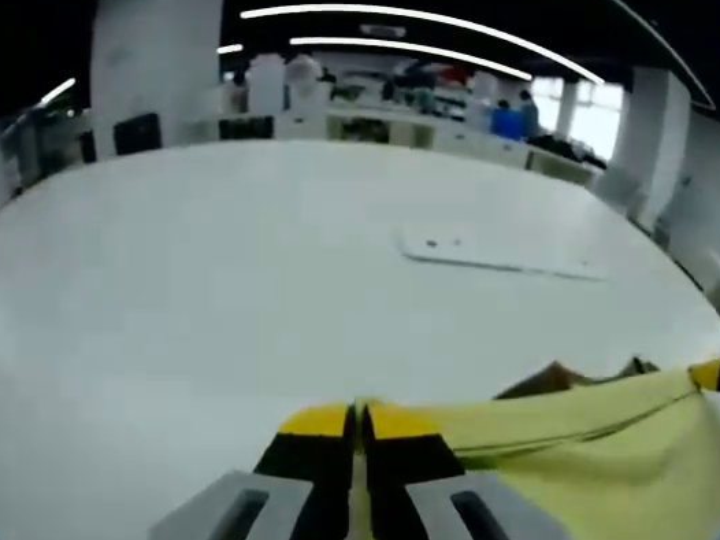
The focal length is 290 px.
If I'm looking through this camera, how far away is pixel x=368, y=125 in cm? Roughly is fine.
Looks like 414 centimeters.

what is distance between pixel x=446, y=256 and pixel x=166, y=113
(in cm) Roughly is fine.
The distance is about 257 centimeters.

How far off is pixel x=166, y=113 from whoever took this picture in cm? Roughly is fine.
I'd estimate 175 centimeters.

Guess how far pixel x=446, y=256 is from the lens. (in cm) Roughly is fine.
The camera is 28 centimeters from pixel x=446, y=256.

